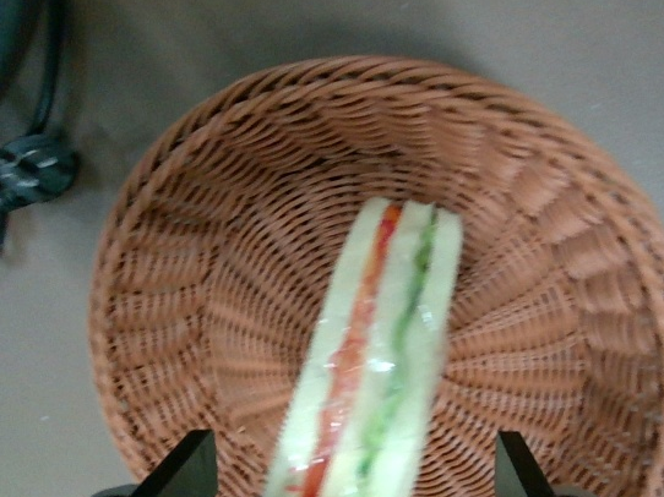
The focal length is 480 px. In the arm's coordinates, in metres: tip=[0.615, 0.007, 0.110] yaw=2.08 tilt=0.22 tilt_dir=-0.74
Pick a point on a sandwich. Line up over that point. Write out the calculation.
Sandwich: pixel (366, 384)
Going straight down, the gripper lands at: (361, 435)
Offset right in the picture: about 0.000 m
Offset up in the picture: about 0.014 m
Picture right, in the arm's axes = (cos(yaw), sin(yaw)) = (cos(2.08), sin(2.08)) = (-0.487, 0.873)
Picture up, in the arm's axes = (-sin(yaw), cos(yaw)) = (-0.873, -0.487)
Move = offset right * picture right + offset up * picture up = 0.000 * (-0.487, 0.873) + 0.014 * (-0.873, -0.487) = (-0.012, -0.007) m
New position = tip + move = (0.615, 0.007) + (-0.012, -0.007) = (0.603, 0.000) m
Distance to move = sqrt((-0.012)^2 + (-0.007)^2) = 0.014 m
Already lined up (within 0.02 m)? 0.014 < 0.02, so yes
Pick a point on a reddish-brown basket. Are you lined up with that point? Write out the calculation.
Reddish-brown basket: pixel (613, 304)
Going straight down, the gripper lands at: (361, 435)
Offset right in the picture: about 0.095 m
Offset up in the picture: about 0.031 m
Picture right, in the arm's axes = (cos(yaw), sin(yaw)) = (cos(2.08), sin(2.08)) = (-0.487, 0.873)
Picture up, in the arm's axes = (-sin(yaw), cos(yaw)) = (-0.873, -0.487)
Move = offset right * picture right + offset up * picture up = 0.095 * (-0.487, 0.873) + 0.031 * (-0.873, -0.487) = (-0.073, 0.068) m
New position = tip + move = (0.615, 0.007) + (-0.073, 0.068) = (0.542, 0.075) m
Distance to move = sqrt((-0.073)^2 + 0.068^2) = 0.100 m
Lined up (within 0.02 m)? 0.100 >= 0.02, so no
